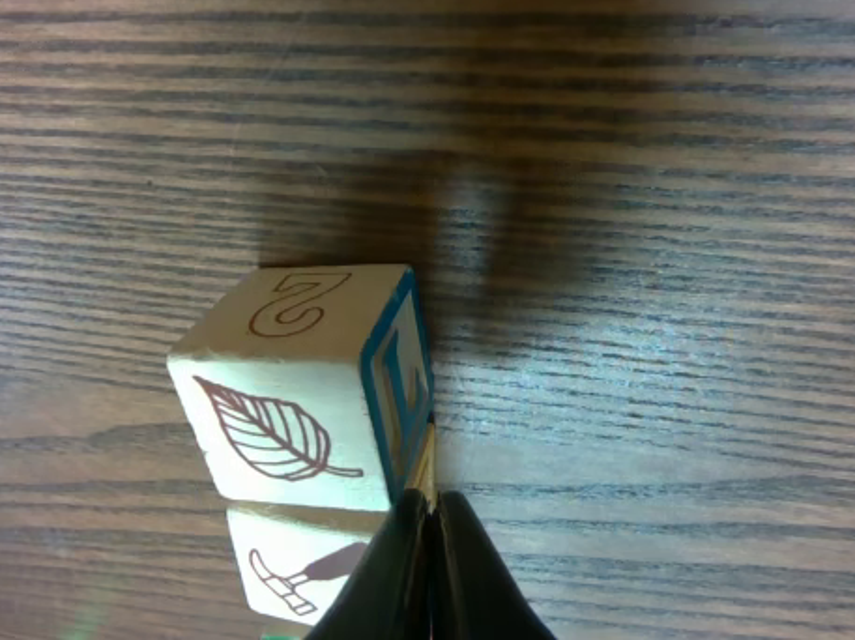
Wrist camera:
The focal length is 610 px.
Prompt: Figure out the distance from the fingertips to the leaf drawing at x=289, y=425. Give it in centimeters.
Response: 2.7 cm from the fingertips.

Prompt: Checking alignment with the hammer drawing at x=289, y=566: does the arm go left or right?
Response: Left for the hammer drawing at x=289, y=566.

